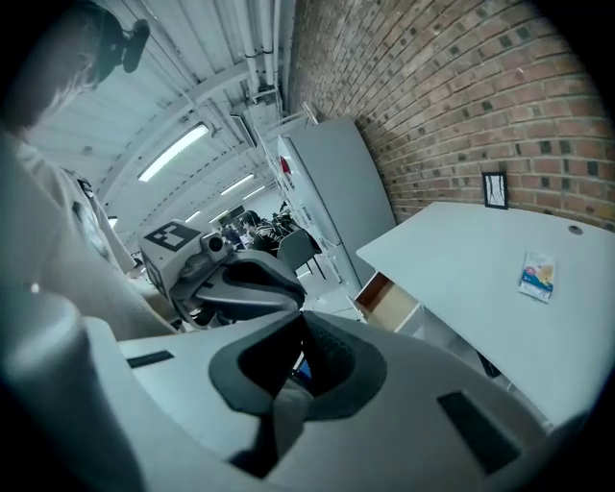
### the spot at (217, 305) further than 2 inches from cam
yes

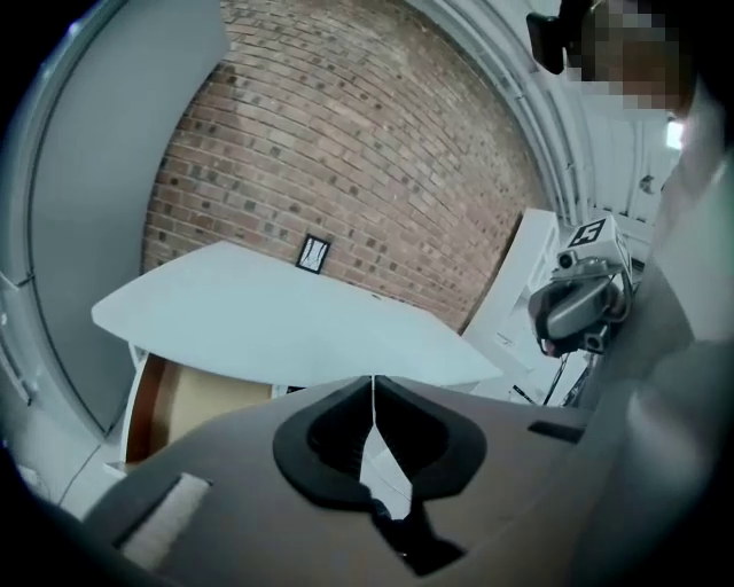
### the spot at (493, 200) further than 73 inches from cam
no

